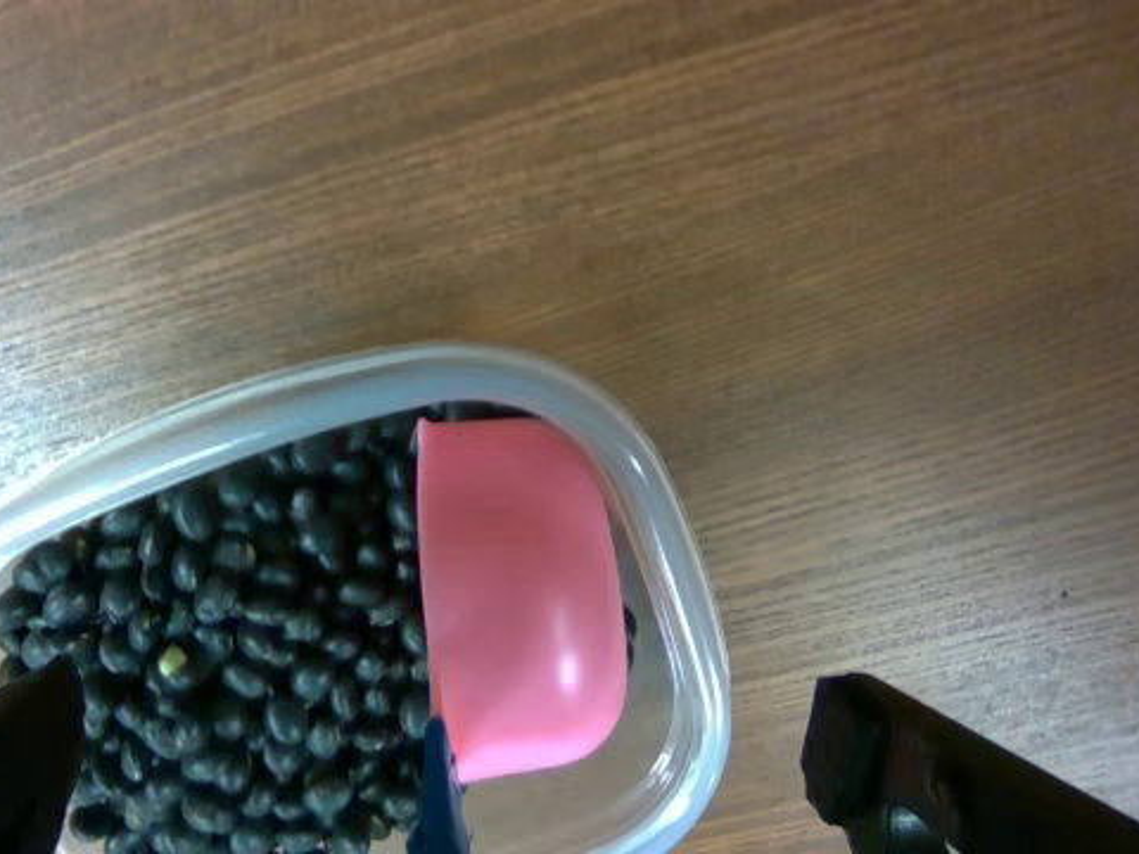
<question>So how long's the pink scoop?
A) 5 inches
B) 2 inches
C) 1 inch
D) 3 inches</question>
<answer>D) 3 inches</answer>
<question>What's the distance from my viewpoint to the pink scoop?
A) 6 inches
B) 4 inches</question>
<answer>A) 6 inches</answer>
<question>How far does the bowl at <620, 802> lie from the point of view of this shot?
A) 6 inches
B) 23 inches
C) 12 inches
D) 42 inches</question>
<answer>A) 6 inches</answer>
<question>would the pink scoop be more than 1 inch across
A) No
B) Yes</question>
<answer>B) Yes</answer>
